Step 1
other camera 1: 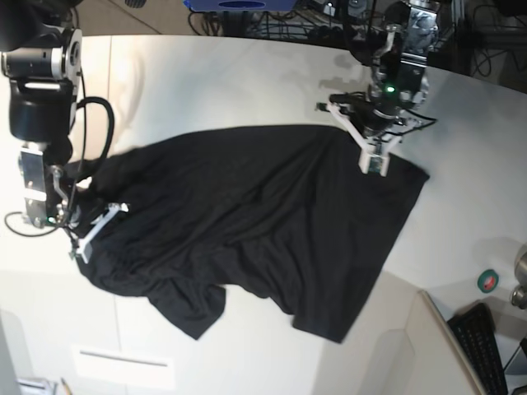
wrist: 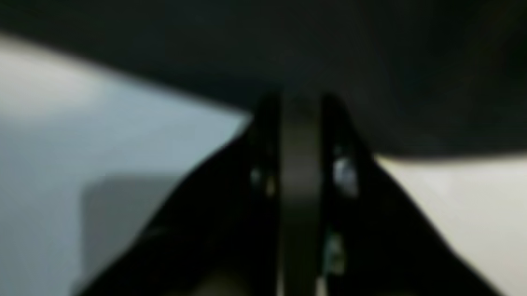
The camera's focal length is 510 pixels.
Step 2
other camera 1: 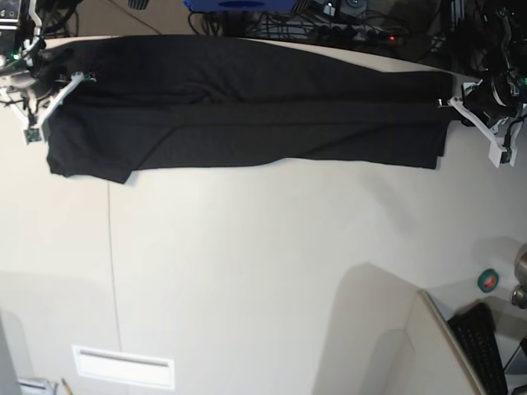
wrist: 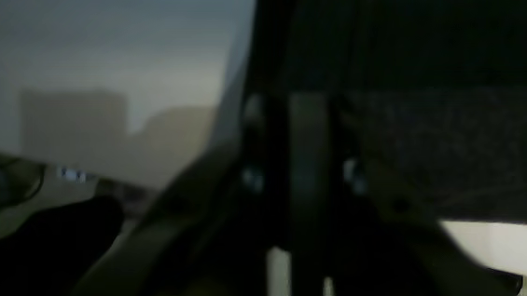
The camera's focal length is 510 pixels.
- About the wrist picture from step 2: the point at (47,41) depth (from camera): 9 inches
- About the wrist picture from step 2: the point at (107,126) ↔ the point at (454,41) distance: 6 inches
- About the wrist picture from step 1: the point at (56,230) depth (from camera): 5 inches
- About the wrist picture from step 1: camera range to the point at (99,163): 5 inches
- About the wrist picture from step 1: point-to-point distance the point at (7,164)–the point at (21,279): 1 inch
